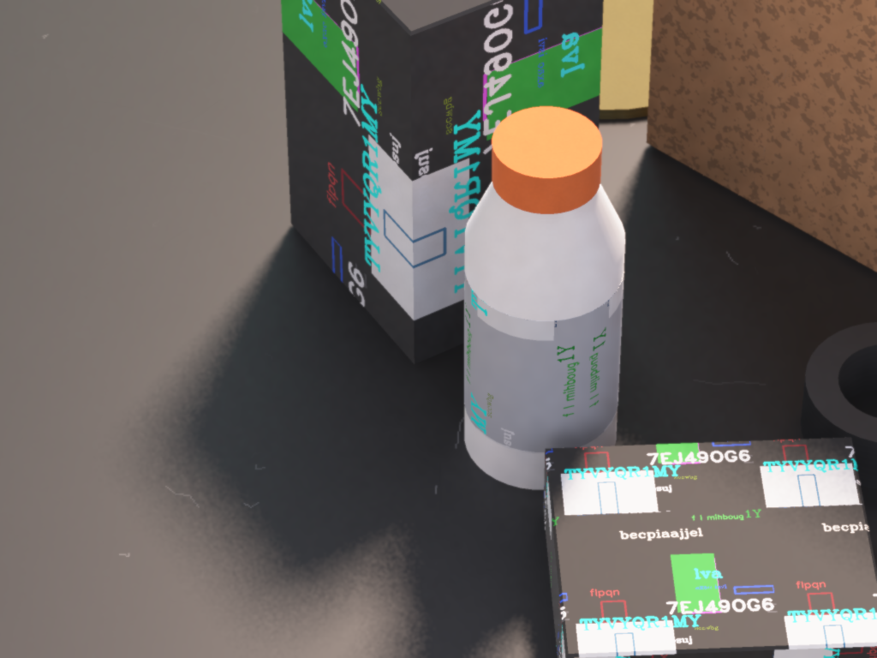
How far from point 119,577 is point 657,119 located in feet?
0.80

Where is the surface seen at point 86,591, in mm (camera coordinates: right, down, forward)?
(-99, 74, 960)

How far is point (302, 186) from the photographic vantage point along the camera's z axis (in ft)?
3.45

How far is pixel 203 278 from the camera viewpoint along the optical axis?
1054 millimetres

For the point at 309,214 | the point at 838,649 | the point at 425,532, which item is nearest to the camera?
the point at 838,649

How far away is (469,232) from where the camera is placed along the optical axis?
3.106ft

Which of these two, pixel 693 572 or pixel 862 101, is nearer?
pixel 693 572

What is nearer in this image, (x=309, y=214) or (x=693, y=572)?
(x=693, y=572)

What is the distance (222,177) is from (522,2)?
0.17 metres

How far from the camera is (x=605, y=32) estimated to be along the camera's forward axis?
1.14 metres

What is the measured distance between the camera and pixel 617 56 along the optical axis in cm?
112.6

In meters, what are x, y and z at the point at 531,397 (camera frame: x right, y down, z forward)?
(0.026, 0.019, 0.962)

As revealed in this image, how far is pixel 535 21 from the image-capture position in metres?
0.96

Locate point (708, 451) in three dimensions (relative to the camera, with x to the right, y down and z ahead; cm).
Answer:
(7.6, 3.4, 96.2)

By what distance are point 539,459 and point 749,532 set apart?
0.237ft

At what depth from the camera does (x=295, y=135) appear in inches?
40.97

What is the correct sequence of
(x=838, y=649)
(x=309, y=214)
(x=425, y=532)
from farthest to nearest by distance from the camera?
(x=309, y=214) > (x=425, y=532) > (x=838, y=649)

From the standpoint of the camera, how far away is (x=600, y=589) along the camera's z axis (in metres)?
0.92

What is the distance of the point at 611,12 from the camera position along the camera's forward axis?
3.750ft

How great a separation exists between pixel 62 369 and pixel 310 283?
0.272 feet

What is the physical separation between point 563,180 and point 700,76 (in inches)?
6.21

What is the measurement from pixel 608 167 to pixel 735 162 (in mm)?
43
